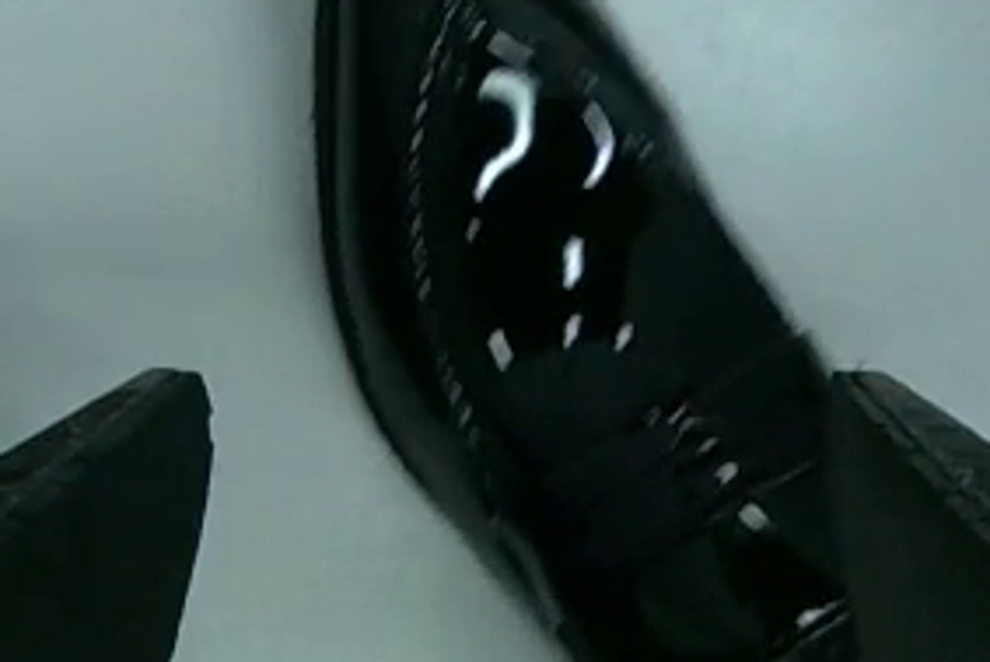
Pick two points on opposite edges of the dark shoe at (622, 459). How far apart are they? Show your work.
Actual size ≈ 9.0 cm
Endpoints: (480, 547), (807, 345)
Apparent size = √((807 - 480)² + (547 - 345)²) = 384 px
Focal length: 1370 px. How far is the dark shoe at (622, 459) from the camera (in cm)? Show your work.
Distance = focal length × actual size / apparent size = 1370 × 9.0 / 384 = 32.1 cm
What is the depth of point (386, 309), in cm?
31.7
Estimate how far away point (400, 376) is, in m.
0.32
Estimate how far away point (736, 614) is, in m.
0.30
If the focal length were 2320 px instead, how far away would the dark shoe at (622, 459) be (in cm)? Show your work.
Distance = focal length × actual size / apparent size = 2320 × 9.0 / 384 = 54.4 cm
